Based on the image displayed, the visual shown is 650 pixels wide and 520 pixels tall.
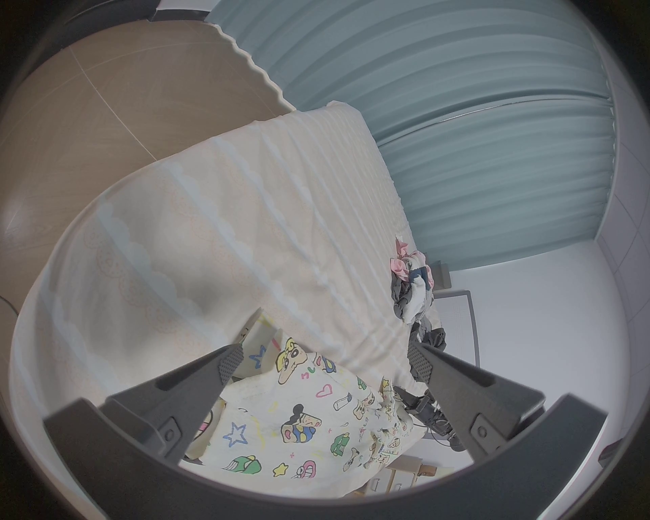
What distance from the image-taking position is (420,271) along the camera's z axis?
65.3 cm

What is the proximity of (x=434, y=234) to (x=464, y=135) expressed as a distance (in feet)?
3.157

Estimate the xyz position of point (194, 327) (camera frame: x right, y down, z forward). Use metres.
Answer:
(-0.107, 0.055, 0.118)

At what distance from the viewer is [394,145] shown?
107.0 cm

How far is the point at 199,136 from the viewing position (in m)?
0.505

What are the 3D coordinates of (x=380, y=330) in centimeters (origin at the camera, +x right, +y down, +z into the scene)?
(14.1, 18.0, 41.8)

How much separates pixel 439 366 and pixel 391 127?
1.375m

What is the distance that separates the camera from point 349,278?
1.119 ft

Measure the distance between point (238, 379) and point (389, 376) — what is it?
1.537ft

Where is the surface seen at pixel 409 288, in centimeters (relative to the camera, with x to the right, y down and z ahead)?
(29.7, 10.2, 57.9)

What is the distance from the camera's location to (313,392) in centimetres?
16.3

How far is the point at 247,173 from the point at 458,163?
4.837 ft

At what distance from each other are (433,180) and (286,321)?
1504mm

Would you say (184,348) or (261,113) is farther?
(261,113)

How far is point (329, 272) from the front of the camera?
0.290 meters

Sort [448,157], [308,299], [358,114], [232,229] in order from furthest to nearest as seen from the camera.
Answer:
[448,157] → [358,114] → [308,299] → [232,229]

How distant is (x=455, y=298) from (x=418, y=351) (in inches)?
84.84

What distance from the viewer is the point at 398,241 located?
2.424 ft

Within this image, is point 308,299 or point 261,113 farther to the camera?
point 261,113

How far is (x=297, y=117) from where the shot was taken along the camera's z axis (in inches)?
12.84

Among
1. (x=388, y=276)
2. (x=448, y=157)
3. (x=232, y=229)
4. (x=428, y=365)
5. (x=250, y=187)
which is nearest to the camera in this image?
(x=428, y=365)

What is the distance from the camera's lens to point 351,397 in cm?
21.2

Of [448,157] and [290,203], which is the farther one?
[448,157]
